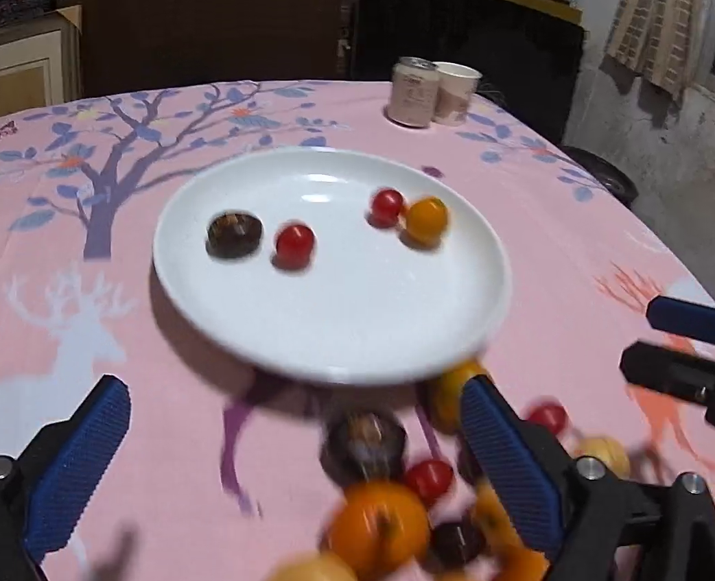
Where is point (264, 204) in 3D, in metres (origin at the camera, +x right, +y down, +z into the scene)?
(-0.079, -0.074, 0.349)

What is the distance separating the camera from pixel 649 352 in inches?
5.49

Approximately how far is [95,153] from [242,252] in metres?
0.26

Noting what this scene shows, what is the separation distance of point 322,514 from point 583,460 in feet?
0.50

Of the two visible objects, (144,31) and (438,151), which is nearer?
(438,151)

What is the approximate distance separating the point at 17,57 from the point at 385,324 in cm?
134.5

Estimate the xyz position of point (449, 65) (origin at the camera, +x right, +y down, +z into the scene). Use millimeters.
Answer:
(151, -337, 570)

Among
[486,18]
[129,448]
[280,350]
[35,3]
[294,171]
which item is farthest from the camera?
[486,18]

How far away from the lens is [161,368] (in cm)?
23.0

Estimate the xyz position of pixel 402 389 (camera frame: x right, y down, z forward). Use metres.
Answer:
(0.028, 0.060, 0.253)

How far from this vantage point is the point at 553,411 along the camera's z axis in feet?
0.75

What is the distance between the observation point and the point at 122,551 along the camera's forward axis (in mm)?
149

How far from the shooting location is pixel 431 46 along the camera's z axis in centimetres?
122.1

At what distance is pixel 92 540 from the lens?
14.7 centimetres

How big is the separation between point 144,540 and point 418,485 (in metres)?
0.13

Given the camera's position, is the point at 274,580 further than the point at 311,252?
No

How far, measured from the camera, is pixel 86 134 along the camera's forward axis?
41.3 centimetres

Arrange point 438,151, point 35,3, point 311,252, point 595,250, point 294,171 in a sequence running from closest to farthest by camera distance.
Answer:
point 311,252 → point 294,171 → point 595,250 → point 438,151 → point 35,3

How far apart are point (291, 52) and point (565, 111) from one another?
3.907 ft

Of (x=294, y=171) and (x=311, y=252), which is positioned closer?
(x=311, y=252)

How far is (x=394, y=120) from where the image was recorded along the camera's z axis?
56.4 centimetres

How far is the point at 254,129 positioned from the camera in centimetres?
47.8

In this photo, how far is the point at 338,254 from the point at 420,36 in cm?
119.3
